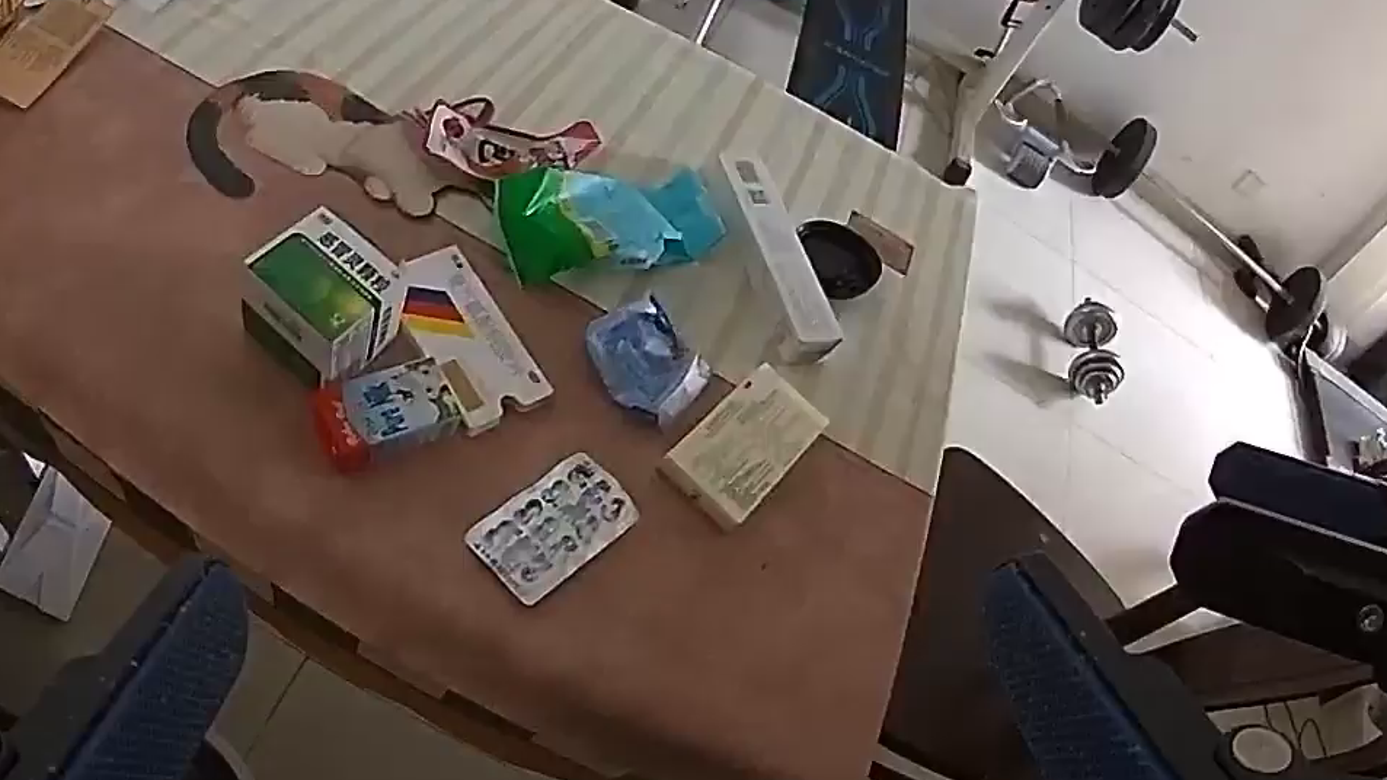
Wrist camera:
The span of the blister pack at [553, 524] from edge to edge is 67 mm.
Measured from the camera, the green box at [319, 291] is 556 mm away.
The distance between the lens and the table at [750, 709] is 551 mm.
In the real scene, the long white box at [780, 255] and the table at [750, 709] are separated by 386 mm, point to point.
